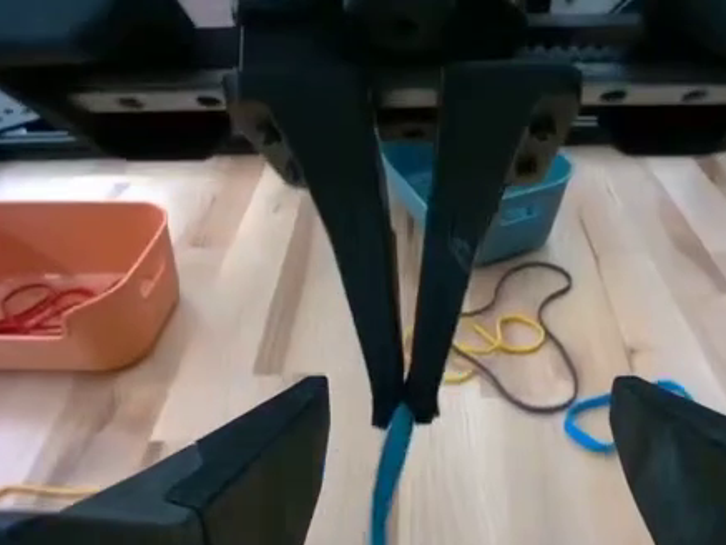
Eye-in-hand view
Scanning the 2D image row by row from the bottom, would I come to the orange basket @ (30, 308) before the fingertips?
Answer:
no
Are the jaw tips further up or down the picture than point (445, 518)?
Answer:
up
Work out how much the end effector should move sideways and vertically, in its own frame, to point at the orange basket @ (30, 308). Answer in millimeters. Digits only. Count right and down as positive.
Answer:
(-268, 66)
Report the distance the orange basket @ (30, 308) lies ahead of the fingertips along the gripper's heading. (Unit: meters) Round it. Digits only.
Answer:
0.23
